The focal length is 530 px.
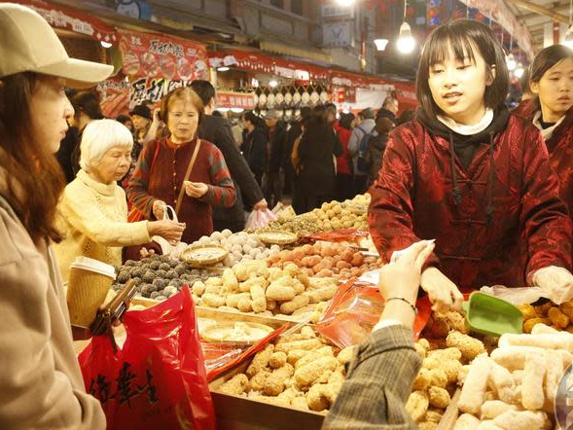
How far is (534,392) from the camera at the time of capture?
1.52 m

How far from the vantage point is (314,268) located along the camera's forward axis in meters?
3.40

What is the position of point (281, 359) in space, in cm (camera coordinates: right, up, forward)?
(-2, -56, 203)

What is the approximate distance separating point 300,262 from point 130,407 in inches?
76.3

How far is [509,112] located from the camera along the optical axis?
2.32 m

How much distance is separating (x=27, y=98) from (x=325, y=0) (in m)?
26.5

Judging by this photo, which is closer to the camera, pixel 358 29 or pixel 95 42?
pixel 95 42

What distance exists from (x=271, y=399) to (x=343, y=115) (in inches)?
417

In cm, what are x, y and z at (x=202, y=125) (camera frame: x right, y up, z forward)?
(-87, 94, 553)

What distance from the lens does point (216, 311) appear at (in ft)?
8.61

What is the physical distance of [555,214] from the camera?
7.17 ft

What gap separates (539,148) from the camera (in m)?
2.26

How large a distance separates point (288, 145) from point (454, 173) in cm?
862

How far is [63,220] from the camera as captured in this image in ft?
7.46

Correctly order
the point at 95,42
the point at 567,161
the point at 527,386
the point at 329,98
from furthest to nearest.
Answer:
the point at 329,98 > the point at 95,42 > the point at 567,161 > the point at 527,386

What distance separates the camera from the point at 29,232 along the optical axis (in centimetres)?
125

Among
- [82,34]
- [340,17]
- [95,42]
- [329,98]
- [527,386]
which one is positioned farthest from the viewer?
[340,17]

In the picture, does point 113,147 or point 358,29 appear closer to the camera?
point 113,147

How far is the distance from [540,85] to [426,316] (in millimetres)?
2099

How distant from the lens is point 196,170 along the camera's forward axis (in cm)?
456

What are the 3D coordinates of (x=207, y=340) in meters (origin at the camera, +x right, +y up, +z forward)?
(-0.34, -0.55, 2.30)

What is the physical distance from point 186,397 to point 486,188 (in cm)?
149

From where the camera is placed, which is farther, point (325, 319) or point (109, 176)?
point (109, 176)
